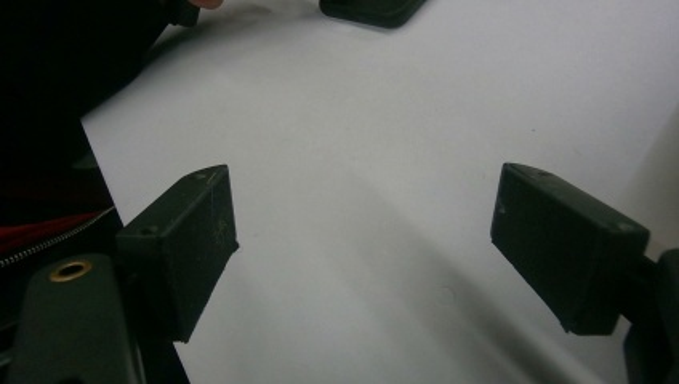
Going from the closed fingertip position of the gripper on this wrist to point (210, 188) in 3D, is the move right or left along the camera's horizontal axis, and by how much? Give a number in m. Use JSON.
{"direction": "left", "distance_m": 0.042}

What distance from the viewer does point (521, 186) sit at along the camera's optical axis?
8.9cm

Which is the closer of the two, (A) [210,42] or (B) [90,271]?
(B) [90,271]

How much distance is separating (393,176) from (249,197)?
7.8cm

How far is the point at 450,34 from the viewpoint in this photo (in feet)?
0.705

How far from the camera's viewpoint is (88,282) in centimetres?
6.3

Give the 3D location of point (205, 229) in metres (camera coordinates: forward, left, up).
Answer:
(0.085, 0.032, -0.009)

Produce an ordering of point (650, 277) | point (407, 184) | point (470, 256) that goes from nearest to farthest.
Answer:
point (650, 277) < point (470, 256) < point (407, 184)

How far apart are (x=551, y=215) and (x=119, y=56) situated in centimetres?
33.2

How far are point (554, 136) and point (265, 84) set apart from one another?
17.9 centimetres

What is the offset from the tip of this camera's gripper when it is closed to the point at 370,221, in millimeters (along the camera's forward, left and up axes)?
(47, -6, -7)

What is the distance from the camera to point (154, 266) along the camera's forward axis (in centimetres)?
6.7

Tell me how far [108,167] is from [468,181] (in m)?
0.236

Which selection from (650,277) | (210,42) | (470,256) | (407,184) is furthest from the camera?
(210,42)

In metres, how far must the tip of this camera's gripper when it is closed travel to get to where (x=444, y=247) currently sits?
0.049

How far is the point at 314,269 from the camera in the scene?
155 millimetres

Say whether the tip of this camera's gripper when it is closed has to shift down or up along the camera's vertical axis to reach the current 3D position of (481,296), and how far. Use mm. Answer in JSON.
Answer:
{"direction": "down", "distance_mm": 32}

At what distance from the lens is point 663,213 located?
0.126 m

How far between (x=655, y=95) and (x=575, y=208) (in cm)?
13.0

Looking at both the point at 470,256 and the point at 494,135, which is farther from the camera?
the point at 494,135

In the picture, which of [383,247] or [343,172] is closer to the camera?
[383,247]

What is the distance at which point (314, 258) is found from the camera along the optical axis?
158 millimetres

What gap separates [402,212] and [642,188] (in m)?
0.092

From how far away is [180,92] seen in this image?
0.267 m

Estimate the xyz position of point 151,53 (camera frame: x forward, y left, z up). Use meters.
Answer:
(0.318, 0.172, 0.127)

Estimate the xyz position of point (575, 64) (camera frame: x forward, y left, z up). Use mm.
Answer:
(175, -120, 64)

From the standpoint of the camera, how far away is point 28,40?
244 millimetres
